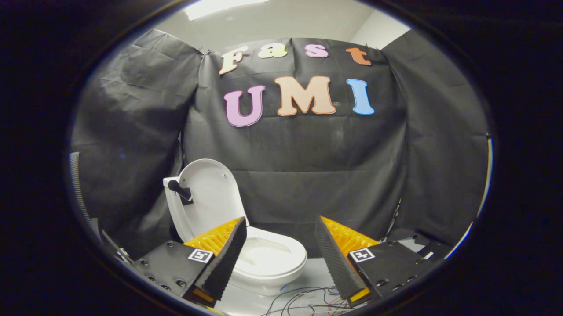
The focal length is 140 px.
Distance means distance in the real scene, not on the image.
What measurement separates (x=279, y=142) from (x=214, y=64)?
3.141 ft

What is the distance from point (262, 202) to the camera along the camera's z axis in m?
0.84

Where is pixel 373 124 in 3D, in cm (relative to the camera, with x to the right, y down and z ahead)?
(54.1, -27.7, 73.0)

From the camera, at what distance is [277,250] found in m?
0.49

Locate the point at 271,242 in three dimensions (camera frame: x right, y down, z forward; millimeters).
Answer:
(-56, 378, 517)

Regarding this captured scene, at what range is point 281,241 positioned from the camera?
0.49 metres

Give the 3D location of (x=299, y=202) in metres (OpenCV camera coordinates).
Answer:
(0.089, 0.264, 0.813)

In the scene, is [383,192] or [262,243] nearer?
[262,243]

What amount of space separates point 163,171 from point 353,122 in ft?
3.93

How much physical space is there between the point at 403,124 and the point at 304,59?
2.819 feet

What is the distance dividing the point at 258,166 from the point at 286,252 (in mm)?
565

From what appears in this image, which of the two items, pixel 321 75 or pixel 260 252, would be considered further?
pixel 321 75

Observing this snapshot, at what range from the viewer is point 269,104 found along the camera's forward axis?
0.77m

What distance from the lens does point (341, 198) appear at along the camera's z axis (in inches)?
30.80

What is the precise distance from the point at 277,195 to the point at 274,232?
0.986 feet

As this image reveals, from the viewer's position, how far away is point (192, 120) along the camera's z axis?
2.760ft

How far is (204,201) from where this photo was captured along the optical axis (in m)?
0.51

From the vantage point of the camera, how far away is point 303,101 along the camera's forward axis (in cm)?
74.3

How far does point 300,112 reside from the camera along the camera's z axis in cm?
75.9

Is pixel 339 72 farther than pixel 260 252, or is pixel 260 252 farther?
pixel 339 72

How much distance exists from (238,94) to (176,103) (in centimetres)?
44.5
